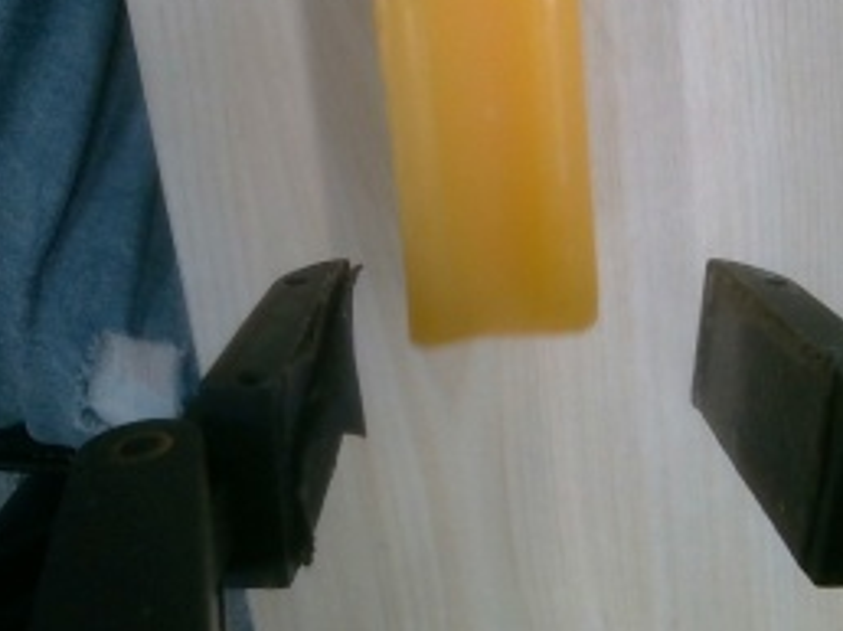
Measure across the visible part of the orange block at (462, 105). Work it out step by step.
Actual size ≈ 3.5 cm
Endpoints: (387, 110), (582, 98)
Size in the image = √((582 − 387)² + (110 − 98)²) = 195 px
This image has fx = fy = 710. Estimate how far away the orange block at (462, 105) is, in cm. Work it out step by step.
Depth = focal length × actual size / size in the image = 710 × 3.5 / 195 = 12.7 cm
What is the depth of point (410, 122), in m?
0.123
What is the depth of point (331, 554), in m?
0.195
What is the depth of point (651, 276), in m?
0.174
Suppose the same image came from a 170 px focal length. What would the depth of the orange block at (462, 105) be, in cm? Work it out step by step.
Depth = focal length × actual size / size in the image = 170 × 3.5 / 195 = 3.1 cm
